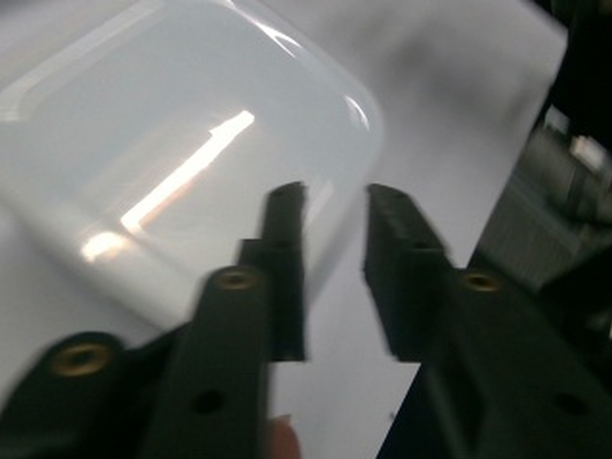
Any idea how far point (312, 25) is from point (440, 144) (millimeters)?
117 mm
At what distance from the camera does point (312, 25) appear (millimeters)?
278 mm
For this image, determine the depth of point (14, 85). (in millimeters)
187 mm
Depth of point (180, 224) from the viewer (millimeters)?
190 mm
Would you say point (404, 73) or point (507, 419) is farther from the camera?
Point (404, 73)
